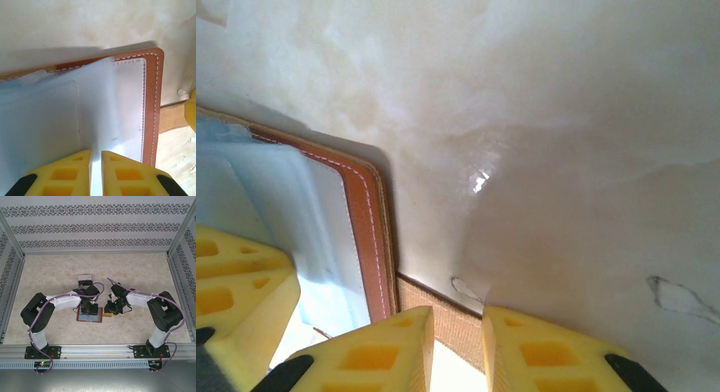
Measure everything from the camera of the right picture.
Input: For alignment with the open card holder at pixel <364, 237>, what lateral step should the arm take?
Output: I'd say 29 mm left.
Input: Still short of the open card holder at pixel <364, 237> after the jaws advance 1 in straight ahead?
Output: No
